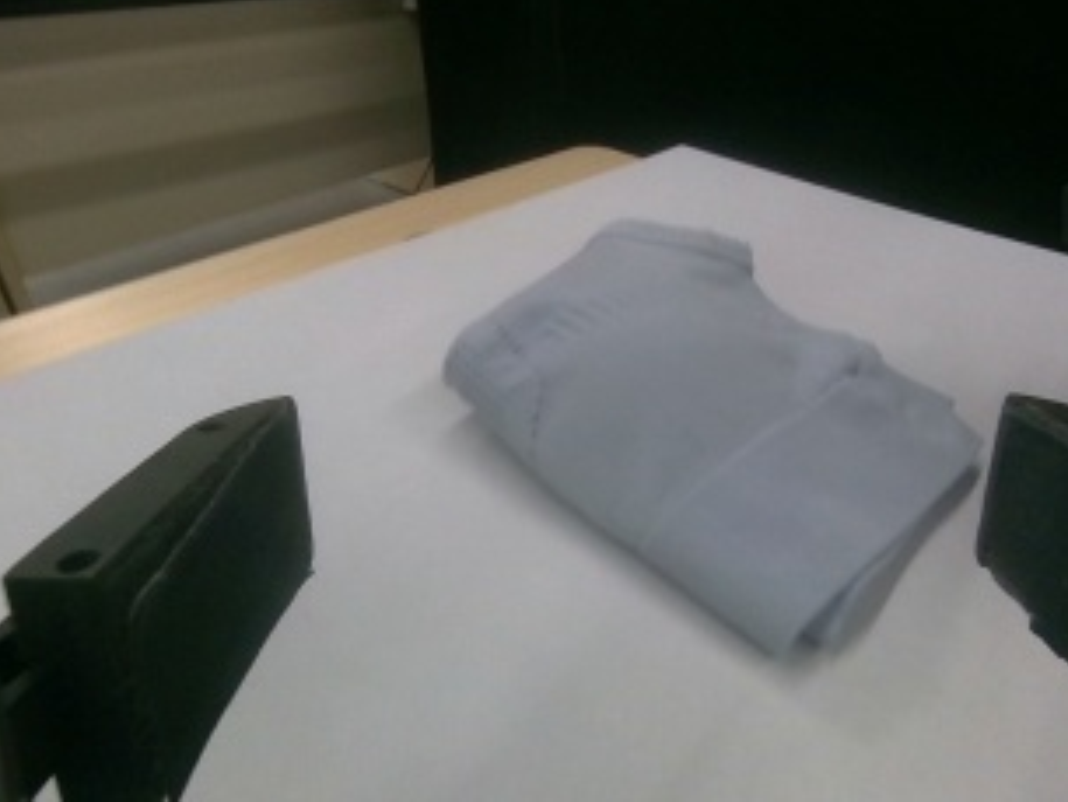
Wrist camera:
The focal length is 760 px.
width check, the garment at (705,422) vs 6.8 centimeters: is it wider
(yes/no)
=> yes
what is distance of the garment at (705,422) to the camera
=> around 25.8 centimeters
